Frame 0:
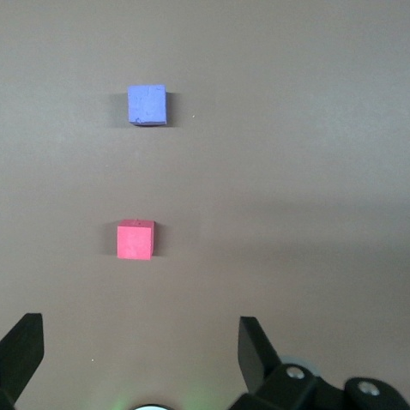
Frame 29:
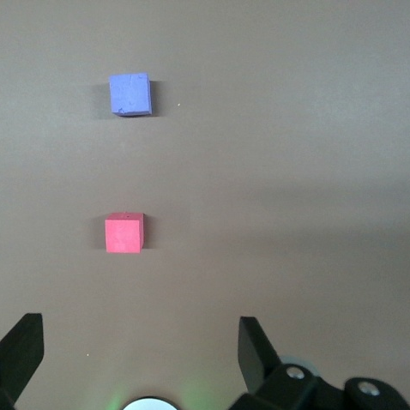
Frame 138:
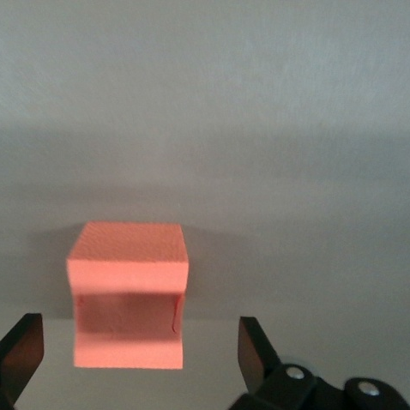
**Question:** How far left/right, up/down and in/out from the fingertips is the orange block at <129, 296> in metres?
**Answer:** 0.01 m left / 0.02 m up / 0.00 m back.

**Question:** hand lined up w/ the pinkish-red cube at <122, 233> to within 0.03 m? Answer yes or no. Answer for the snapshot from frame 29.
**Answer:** No.

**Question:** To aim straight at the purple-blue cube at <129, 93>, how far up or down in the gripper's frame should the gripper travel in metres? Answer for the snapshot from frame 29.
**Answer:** 0.21 m up.

